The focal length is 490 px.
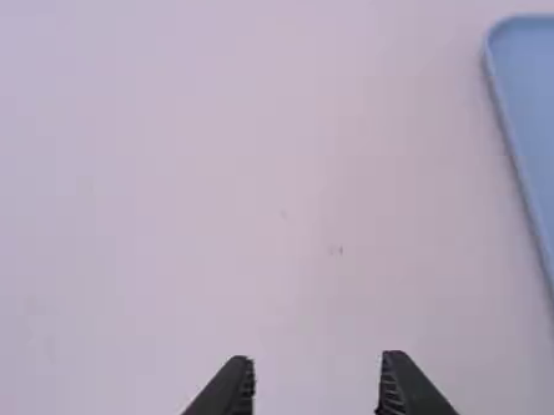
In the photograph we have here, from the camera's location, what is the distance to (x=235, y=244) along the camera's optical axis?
0.252m

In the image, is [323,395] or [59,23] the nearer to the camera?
[323,395]

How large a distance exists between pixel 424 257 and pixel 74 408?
17.3cm

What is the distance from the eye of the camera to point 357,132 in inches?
11.11

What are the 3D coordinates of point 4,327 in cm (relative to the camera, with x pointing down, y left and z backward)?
(5.6, 12.8, -24.0)

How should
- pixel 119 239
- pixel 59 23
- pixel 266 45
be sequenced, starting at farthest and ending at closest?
pixel 59 23
pixel 266 45
pixel 119 239

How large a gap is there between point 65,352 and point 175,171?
4.18 inches

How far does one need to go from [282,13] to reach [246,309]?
21.5cm

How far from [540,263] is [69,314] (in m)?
0.230

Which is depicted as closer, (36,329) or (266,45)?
(36,329)

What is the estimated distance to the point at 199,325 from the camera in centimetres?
23.2

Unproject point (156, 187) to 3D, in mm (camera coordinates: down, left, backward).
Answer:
(-11, 65, -274)

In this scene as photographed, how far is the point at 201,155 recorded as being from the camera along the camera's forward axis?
28.3 centimetres

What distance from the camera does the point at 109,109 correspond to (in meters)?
0.307

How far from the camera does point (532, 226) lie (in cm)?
24.2

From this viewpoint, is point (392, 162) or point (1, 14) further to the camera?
point (1, 14)

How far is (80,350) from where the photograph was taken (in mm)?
231

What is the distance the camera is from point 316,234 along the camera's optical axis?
0.823 feet

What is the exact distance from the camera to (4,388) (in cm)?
22.6

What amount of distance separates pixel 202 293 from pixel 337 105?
5.40 inches

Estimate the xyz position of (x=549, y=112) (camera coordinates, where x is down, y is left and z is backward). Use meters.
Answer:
(-0.056, -0.161, -0.276)

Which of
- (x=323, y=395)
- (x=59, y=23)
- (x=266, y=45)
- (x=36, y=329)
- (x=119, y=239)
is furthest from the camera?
(x=59, y=23)

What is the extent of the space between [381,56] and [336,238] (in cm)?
13.6
